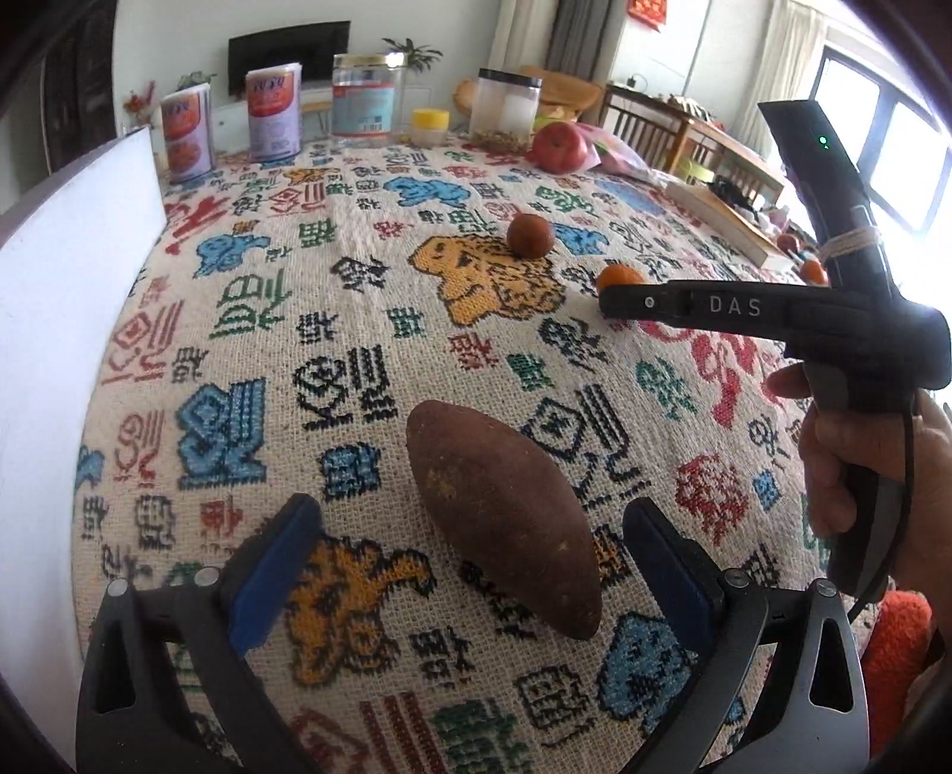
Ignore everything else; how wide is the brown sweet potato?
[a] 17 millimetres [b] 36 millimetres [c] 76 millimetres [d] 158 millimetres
b
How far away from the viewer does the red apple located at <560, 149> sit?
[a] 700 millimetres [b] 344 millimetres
b
